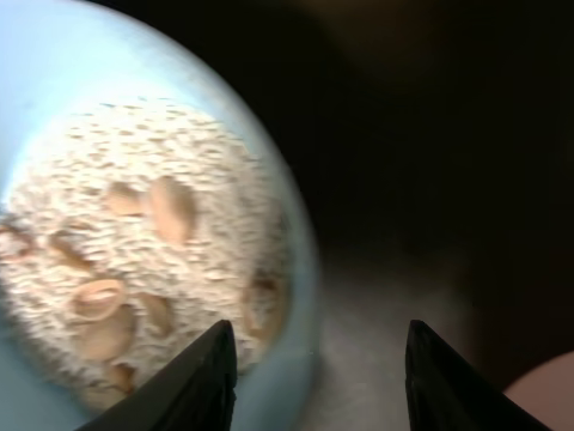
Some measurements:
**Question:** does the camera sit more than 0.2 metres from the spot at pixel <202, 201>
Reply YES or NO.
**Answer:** NO

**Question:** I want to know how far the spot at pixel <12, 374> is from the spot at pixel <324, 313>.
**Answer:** approx 0.097 metres

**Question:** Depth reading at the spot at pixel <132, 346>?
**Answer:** I'd estimate 0.121 metres.

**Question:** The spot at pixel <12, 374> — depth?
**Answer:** Approximately 0.124 metres.

